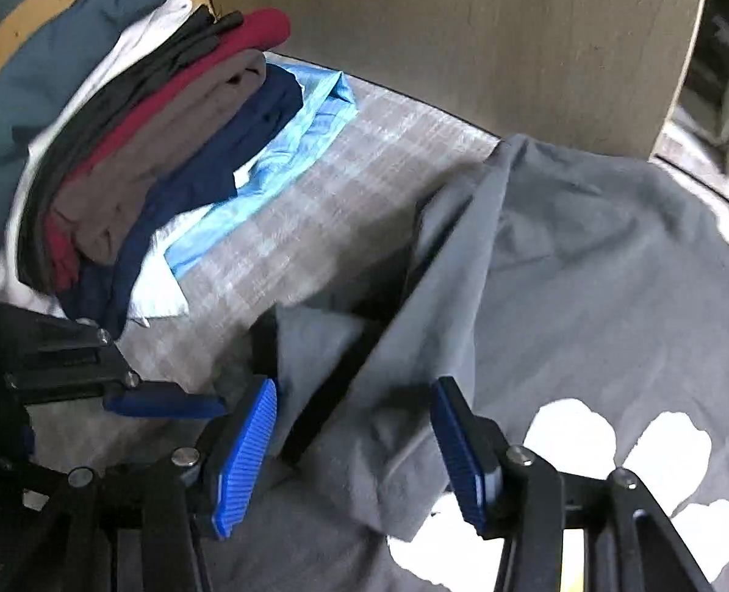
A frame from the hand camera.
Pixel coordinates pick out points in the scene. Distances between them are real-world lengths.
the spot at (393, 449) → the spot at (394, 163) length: 182 millimeters
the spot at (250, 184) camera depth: 236 millimeters
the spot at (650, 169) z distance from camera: 164 millimeters
